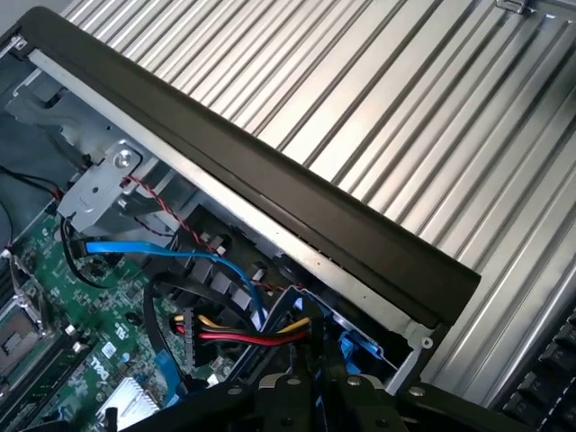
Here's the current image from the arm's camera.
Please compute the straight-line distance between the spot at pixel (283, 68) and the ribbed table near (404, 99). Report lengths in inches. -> 6.3 in.
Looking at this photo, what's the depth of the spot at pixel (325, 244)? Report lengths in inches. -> 7.2 in.
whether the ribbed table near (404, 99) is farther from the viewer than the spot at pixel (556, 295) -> Yep.
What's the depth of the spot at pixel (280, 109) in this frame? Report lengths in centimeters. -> 43.5 cm.
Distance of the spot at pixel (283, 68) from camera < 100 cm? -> Yep.
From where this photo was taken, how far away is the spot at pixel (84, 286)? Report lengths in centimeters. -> 38.2 cm.
